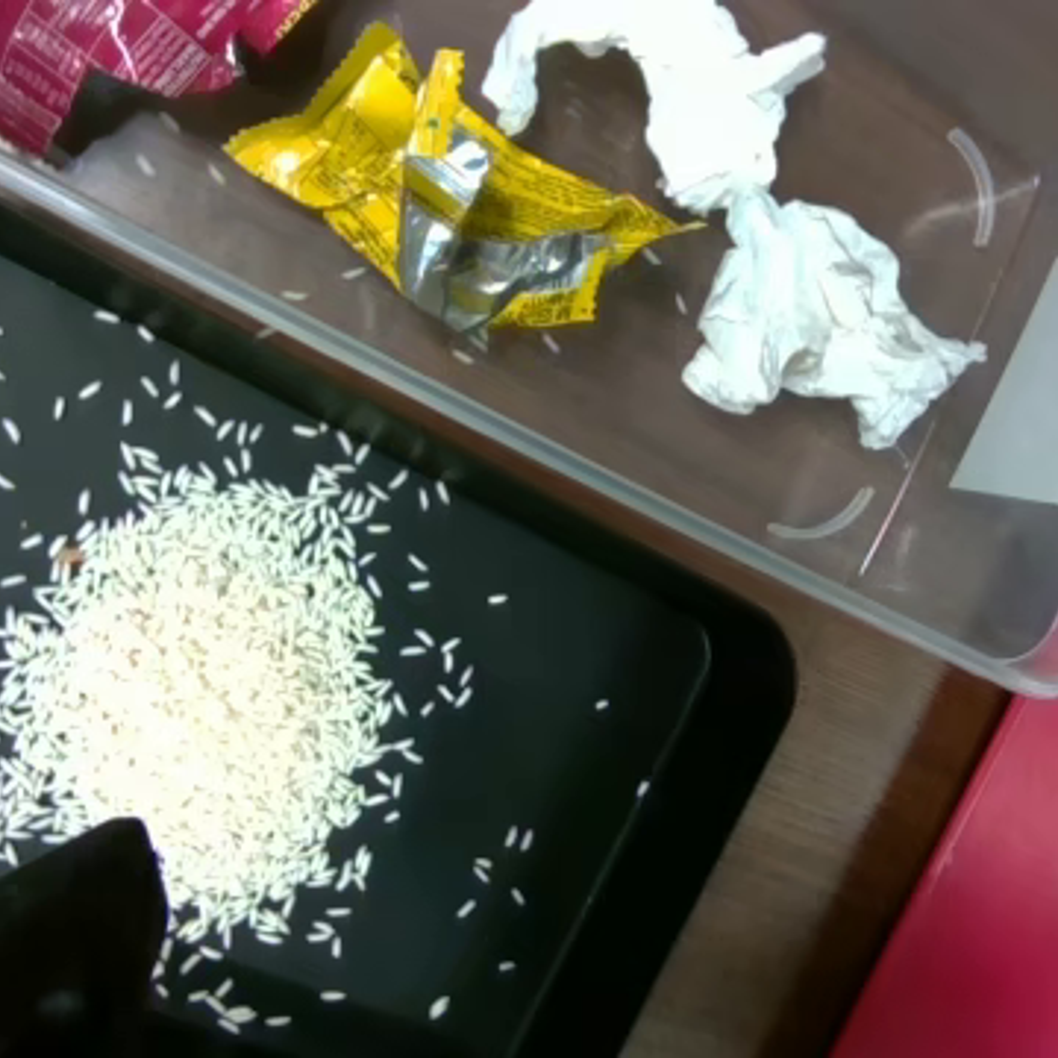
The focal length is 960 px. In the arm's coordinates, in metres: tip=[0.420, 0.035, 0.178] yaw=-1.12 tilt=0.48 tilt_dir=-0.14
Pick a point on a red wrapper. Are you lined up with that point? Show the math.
Red wrapper: pixel (19, 48)
Spot straight below the gripper: (446, 612)
Offset right in the picture ≈ -0.098 m
Offset up in the picture ≈ 0.135 m
Picture right, in the arm's axes = (cos(yaw), sin(yaw)) = (cos(-1.12), sin(-1.12)) = (0.436, -0.900)
Picture up, in the arm's axes = (-sin(yaw), cos(yaw)) = (0.900, 0.436)
Move = offset right × picture right + offset up × picture up = -0.098 × (0.436, -0.900) + 0.135 × (0.900, 0.436) = (0.079, 0.147) m
New position = tip + move = (0.420, 0.035) + (0.079, 0.147) = (0.499, 0.182) m
Length of the move = √(0.079² + 0.147²) = 0.167 m
Lined up (within 0.02 m)? 0.167 ≥ 0.02, so no
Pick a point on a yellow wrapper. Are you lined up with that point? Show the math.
Yellow wrapper: pixel (324, 151)
Spot straight below the gripper: (446, 612)
Offset right in the picture ≈ -0.032 m
Offset up in the picture ≈ 0.122 m
Picture right, in the arm's axes = (cos(yaw), sin(yaw)) = (cos(-1.12), sin(-1.12)) = (0.436, -0.900)
Picture up, in the arm's axes = (-sin(yaw), cos(yaw)) = (0.900, 0.436)
Move = offset right × picture right + offset up × picture up = -0.032 × (0.436, -0.900) + 0.122 × (0.900, 0.436) = (0.096, 0.082) m
New position = tip + move = (0.420, 0.035) + (0.096, 0.082) = (0.516, 0.117) m
Length of the move = √(0.096² + 0.082²) = 0.126 m
Lined up (within 0.02 m)? 0.126 ≥ 0.02, so no
